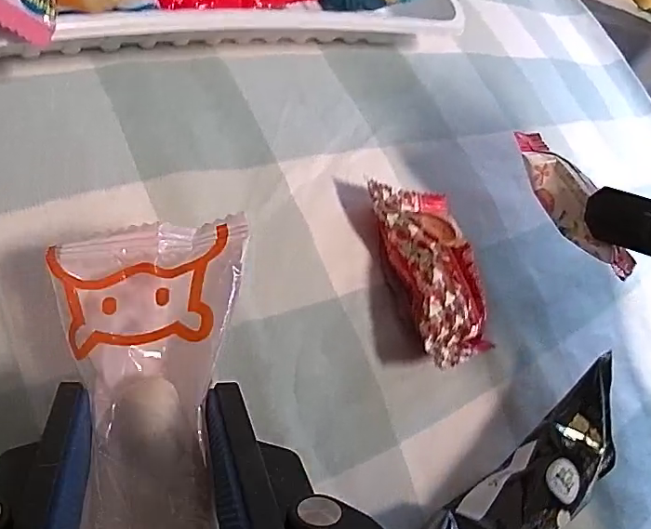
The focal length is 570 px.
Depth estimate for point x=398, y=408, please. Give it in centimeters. 21.4 centimeters
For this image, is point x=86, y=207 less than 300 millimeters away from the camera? Yes
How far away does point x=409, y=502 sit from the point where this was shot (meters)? 0.200 meters
